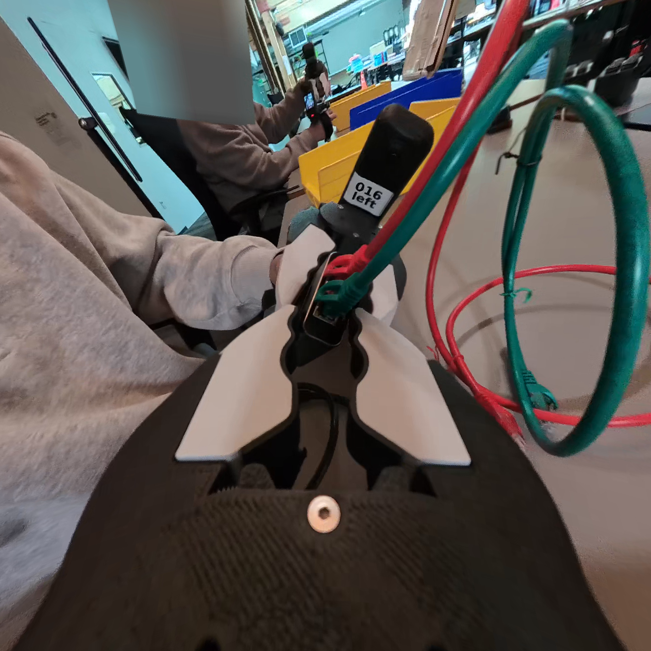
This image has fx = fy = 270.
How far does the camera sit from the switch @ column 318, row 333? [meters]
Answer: 0.131 m
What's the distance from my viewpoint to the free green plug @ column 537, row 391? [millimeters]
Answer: 186 mm
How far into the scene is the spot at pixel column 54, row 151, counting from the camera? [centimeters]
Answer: 300.8 cm
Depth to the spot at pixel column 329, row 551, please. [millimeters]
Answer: 46 mm
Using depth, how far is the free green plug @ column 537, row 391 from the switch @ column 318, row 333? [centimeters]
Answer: 16.3 cm
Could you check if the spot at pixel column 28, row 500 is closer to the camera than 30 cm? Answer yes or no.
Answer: yes
